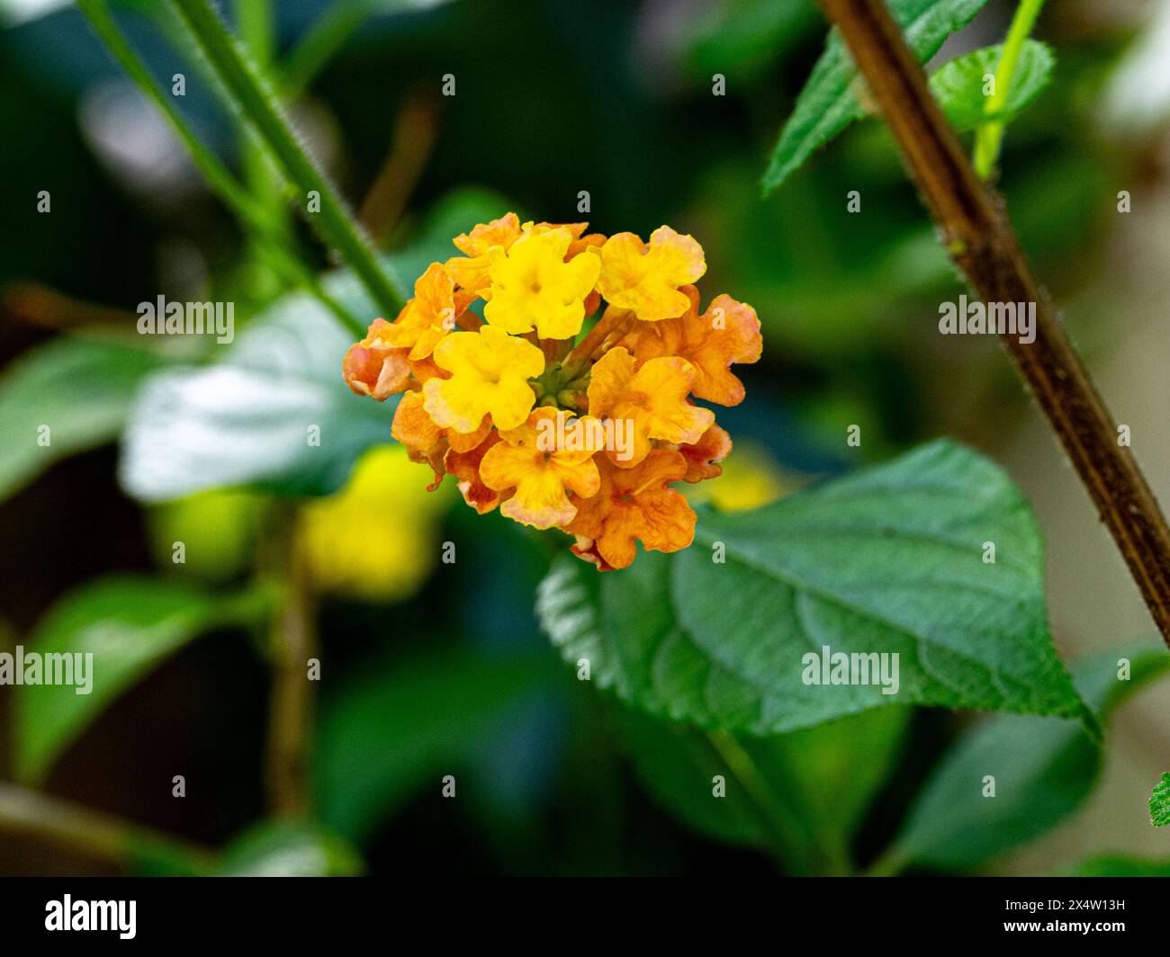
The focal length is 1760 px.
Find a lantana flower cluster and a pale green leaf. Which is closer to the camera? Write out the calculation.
Lantana flower cluster: pixel (564, 381), depth ≈ 13.2 cm
Pale green leaf: pixel (277, 389), depth ≈ 18.2 cm
Depths: 13.2 < 18.2
Answer: lantana flower cluster
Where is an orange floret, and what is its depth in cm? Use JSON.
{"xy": [633, 512], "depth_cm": 12.5}
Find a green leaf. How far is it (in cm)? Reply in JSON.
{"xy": [832, 600], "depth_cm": 14.5}
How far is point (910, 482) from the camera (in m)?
0.15
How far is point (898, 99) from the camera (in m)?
0.11
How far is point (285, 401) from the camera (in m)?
0.18
